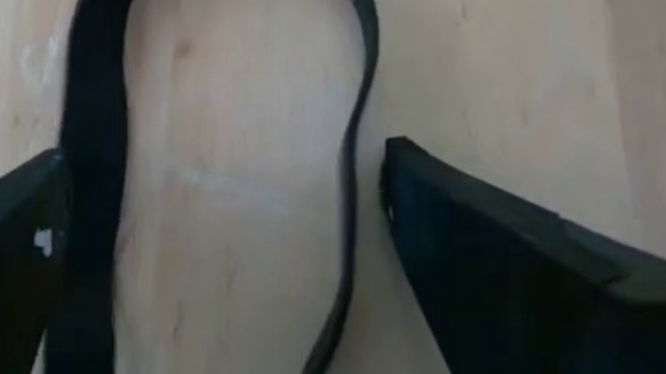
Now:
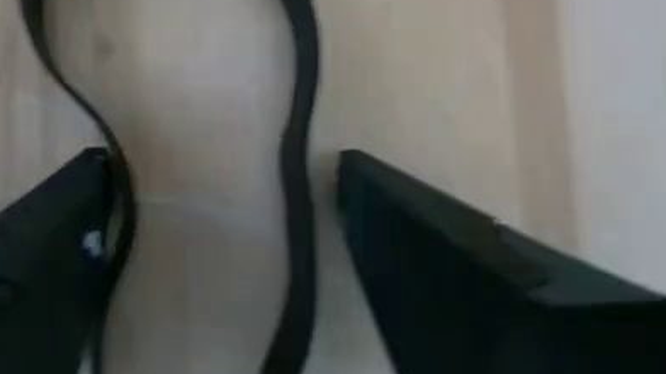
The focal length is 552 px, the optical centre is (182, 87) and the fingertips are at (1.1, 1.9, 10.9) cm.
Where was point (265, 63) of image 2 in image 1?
[336, 62]
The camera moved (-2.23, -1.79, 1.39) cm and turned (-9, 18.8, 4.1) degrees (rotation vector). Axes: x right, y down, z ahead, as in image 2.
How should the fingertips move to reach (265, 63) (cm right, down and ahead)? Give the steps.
In image 1: (336, 62)
Lens distortion: small
Without the rotation = (336, 62) rotated by (9, -18.8, -4.1) degrees = (147, -29)
Parallax in x = 147 − 265 = -118 px
Pixels from centre = 147 − 182 = -35 px
Depth = (focal length × move right − pixels from centre × move ahead) / parallax = (552 × (-2.23) − (-35) × 1.39) / (-118) = (-1230.96 − (-48.65)) / (-118) = -1182.31 / (-118) = 10.0 cm
Right of the camera = (x − centre x) × depth / focal length = (265 − 182) × 10.0 / 552 = 1.5 cm
Down from the camera = (y − centre y) × depth / focal length = (63 − 87) × 10.0 / 552 = -0.4 cm
Offset = (right, down, depth) − fingertips = (1.5, -0.4, 10.0) − (1.1, 1.9, 10.9) = (0.4, -2.3, -0.9) cm
Between the fingers? no
